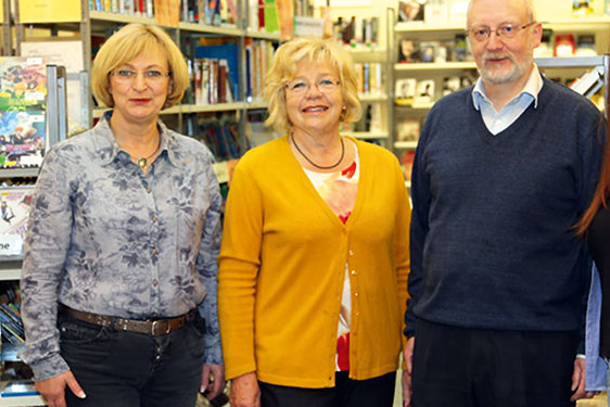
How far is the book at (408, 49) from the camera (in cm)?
838.3
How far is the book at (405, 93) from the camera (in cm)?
844.5
